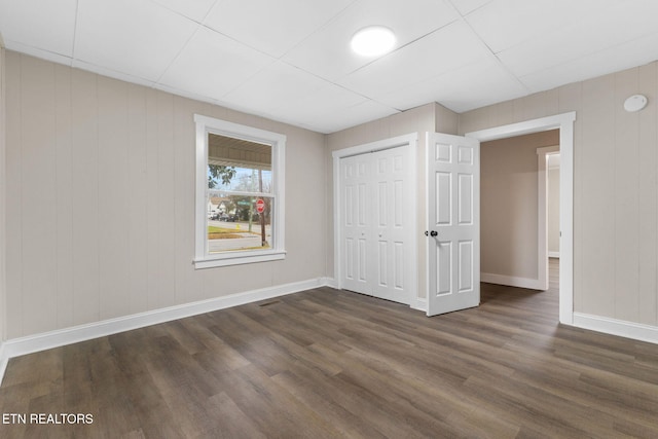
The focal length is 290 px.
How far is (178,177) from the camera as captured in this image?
338 centimetres

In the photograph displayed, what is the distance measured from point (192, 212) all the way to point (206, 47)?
1.84m

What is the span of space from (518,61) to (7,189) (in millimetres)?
4574

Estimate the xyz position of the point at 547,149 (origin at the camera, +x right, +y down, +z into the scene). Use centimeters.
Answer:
(349, -112, 460)

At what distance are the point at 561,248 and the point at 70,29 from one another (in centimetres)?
490

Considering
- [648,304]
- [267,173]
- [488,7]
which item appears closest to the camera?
[488,7]

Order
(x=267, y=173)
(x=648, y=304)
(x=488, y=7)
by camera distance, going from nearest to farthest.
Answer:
(x=488, y=7) → (x=648, y=304) → (x=267, y=173)

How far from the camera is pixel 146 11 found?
1.99 meters

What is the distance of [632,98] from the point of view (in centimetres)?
272

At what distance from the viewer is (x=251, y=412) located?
1.74m

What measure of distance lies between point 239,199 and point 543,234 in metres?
4.76

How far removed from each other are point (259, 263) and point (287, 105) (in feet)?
7.21

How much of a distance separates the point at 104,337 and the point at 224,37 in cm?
297

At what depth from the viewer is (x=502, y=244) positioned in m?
5.09

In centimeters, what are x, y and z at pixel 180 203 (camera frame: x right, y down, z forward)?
(-175, -19, 340)

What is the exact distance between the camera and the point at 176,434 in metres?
1.56

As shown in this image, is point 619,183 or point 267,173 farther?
point 267,173

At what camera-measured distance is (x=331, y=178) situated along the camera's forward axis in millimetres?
4930

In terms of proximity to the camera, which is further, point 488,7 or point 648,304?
point 648,304

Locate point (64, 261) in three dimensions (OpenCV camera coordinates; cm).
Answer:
(-243, 39, 265)

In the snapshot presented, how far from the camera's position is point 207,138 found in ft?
12.0

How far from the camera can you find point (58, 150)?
2631 mm

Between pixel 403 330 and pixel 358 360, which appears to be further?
pixel 403 330
